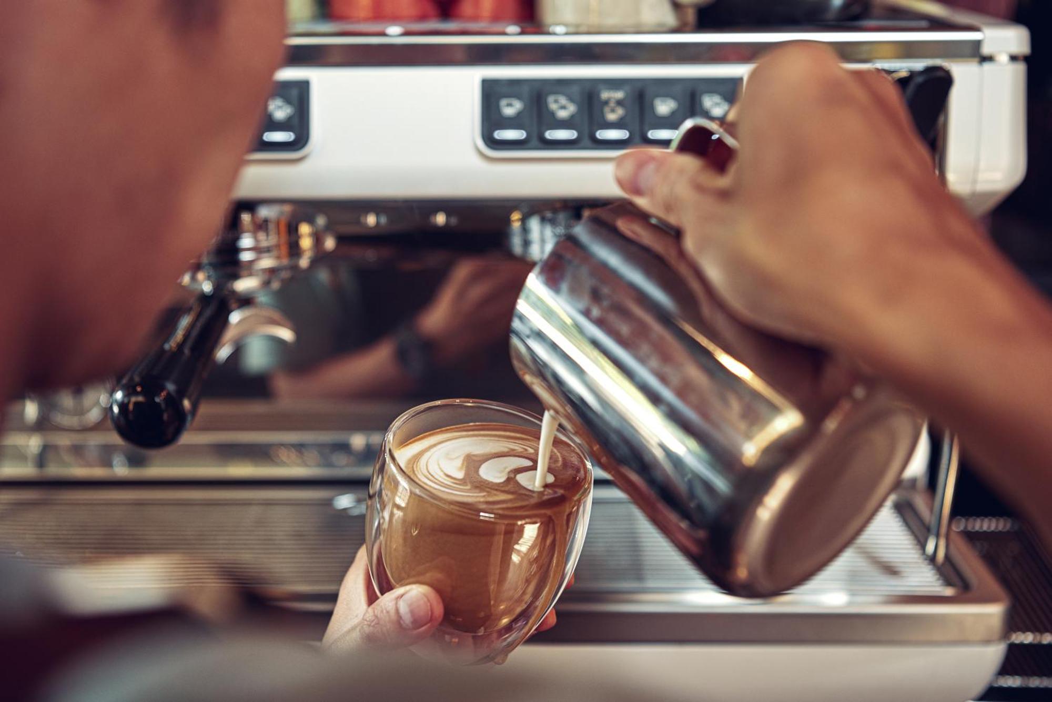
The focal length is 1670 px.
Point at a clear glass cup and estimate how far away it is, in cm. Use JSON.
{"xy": [469, 542], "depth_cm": 57.1}
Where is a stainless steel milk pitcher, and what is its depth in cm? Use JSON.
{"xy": [705, 403], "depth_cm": 50.2}
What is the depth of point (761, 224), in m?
0.457
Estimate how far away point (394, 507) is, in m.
0.582
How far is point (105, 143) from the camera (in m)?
0.373
